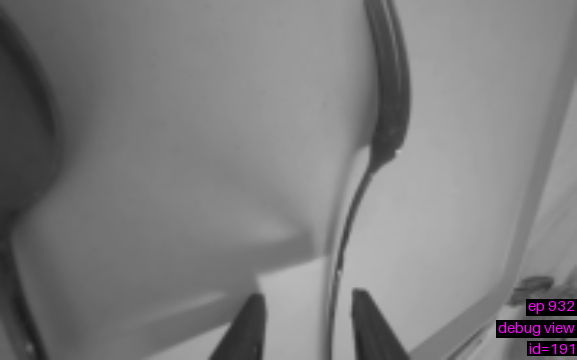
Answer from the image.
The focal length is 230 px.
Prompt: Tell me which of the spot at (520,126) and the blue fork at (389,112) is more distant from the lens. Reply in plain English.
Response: It would be the spot at (520,126).

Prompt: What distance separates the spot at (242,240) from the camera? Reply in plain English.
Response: About 3.4 inches from the camera.

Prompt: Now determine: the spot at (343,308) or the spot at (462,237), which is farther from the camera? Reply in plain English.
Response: The spot at (462,237), by depth.

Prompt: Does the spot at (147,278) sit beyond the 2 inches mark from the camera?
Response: yes

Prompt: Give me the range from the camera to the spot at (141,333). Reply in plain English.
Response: Roughly 3.1 inches from the viewpoint.

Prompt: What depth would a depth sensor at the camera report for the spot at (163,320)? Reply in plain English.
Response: It's roughly 3.2 inches from the lens.

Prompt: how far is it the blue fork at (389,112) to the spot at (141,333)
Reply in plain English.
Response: Estimated: 4.7 inches.

